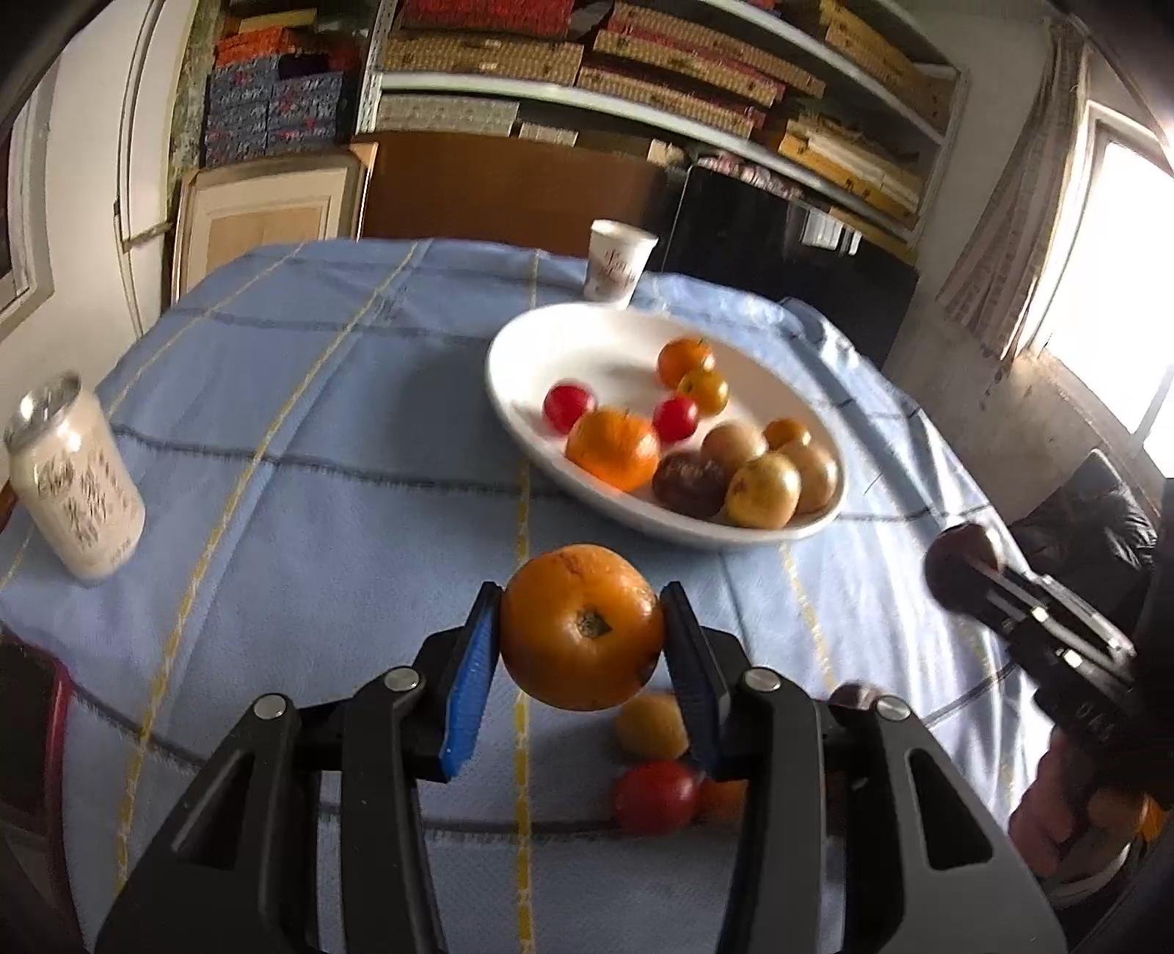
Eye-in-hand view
Q1. After rotating the image 180 degrees, would the large orange at (x=580, y=614) be shown lower than the paper cup?
Options: no | yes
A1. no

Q2. Moving the paper cup and the large orange at (x=580, y=614) only sideways so that one eclipses the other as seen from the camera, which gets eclipsed, the paper cup or the large orange at (x=580, y=614)?
Options: the large orange | the paper cup
A2. the paper cup

Q3. Is the claim 'the paper cup is nearer the camera than the red tomato at (x=654, y=800)' true?
Options: yes | no
A3. no

Q4. With a dark bar growing down from the image's top, would the large orange at (x=580, y=614) stay uncovered longer than the red tomato at (x=654, y=800)?
Options: no | yes
A4. no

